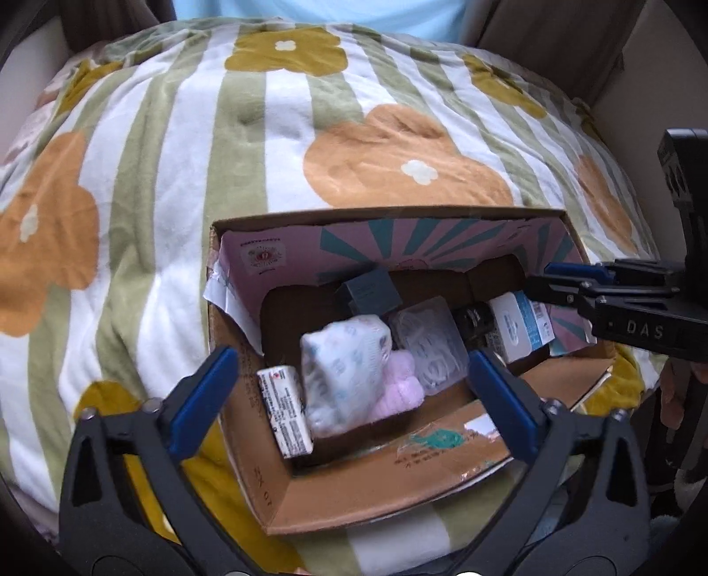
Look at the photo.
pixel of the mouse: not in the image
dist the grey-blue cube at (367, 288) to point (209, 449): 203 mm
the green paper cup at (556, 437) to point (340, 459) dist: not in this picture
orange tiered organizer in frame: false
